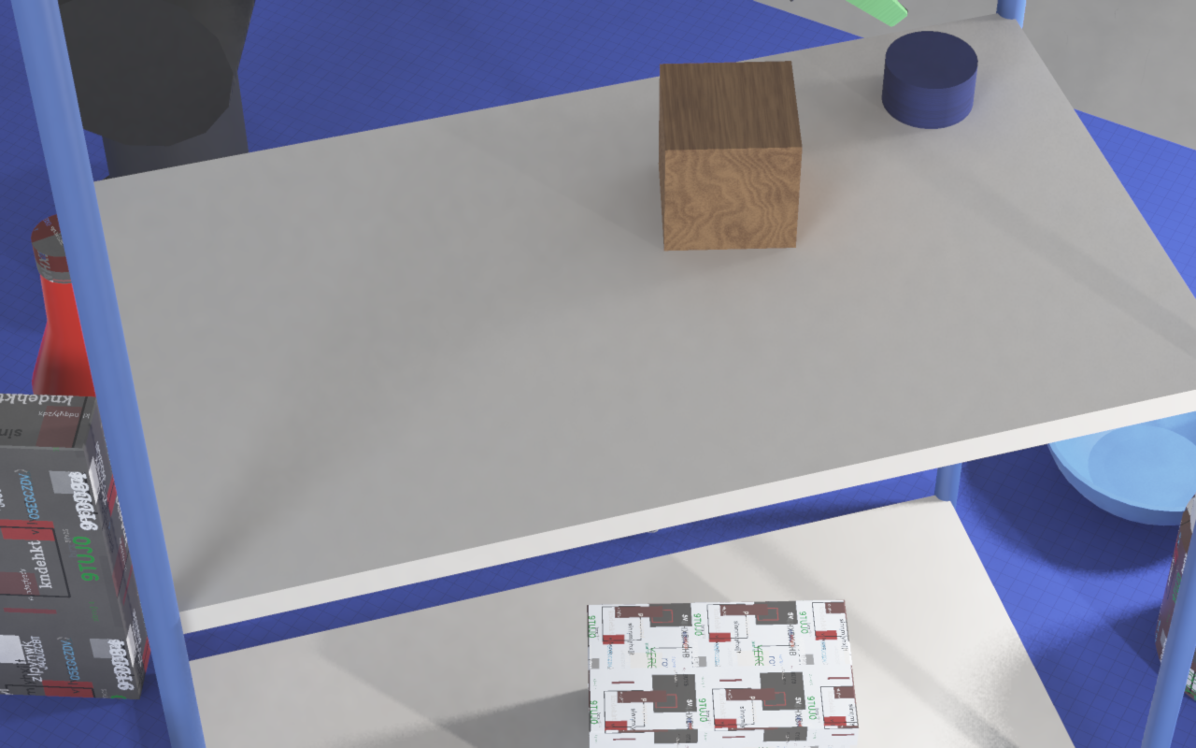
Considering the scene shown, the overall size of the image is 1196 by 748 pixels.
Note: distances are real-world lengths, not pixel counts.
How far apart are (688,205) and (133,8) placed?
16.46 inches

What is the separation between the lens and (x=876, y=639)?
128.6 cm

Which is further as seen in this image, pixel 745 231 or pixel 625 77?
pixel 625 77

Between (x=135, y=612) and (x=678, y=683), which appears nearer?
(x=678, y=683)

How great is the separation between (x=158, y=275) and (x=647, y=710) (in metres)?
0.32

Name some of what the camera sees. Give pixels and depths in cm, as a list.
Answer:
- block (729, 155): 98.5 cm

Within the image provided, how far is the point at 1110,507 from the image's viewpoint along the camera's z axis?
132.2 centimetres

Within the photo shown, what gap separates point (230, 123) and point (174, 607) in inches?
22.18

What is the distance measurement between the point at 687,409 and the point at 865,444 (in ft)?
0.22

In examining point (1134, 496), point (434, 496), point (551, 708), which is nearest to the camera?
point (434, 496)

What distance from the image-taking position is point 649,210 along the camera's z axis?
103.6cm

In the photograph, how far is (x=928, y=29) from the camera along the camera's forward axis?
1.12 metres

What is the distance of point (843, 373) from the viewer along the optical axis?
0.97 metres

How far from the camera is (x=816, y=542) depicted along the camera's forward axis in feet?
4.37

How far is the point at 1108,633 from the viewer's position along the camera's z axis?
1.30 metres

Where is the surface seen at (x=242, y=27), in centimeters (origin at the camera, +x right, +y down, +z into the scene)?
(-18.7, -18.2, 134.7)

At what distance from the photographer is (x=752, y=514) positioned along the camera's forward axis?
1361mm

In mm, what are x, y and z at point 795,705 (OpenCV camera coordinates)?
(91, 152, 1176)
